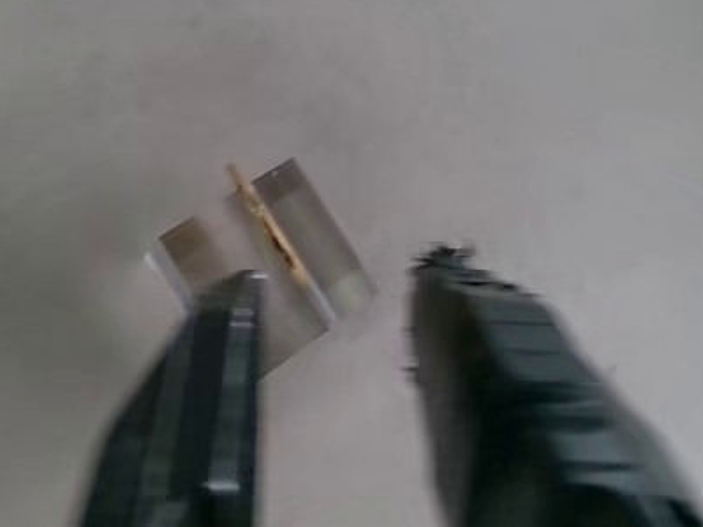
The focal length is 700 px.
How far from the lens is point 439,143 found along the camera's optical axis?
0.154 meters

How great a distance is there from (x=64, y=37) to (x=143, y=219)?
0.037 m

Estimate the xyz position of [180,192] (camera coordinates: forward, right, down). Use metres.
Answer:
(0.124, -0.032, -0.013)

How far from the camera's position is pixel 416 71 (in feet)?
0.508

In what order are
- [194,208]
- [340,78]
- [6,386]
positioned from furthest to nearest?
[340,78] > [194,208] > [6,386]

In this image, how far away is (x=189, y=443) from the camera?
6.5 centimetres

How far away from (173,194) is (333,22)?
54 millimetres

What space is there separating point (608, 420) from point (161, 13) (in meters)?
0.107

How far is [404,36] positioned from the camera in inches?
6.11

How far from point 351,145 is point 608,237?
2.78 inches

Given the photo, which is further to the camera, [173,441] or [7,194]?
[7,194]

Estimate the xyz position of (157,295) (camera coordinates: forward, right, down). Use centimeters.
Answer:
(11.9, -3.4, 0.6)

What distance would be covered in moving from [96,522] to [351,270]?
0.274 ft

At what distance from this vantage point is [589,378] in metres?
0.071

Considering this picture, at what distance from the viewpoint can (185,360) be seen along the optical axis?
0.073m

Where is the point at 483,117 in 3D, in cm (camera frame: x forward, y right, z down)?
(16.1, 3.0, -3.4)

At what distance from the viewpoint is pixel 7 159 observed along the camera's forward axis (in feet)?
0.365

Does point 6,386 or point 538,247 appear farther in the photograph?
point 538,247

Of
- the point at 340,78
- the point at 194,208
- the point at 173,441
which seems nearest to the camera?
the point at 173,441

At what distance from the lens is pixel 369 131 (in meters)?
0.145

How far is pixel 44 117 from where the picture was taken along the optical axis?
115 mm

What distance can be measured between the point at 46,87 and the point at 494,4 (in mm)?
108

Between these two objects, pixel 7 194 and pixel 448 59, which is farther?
pixel 448 59
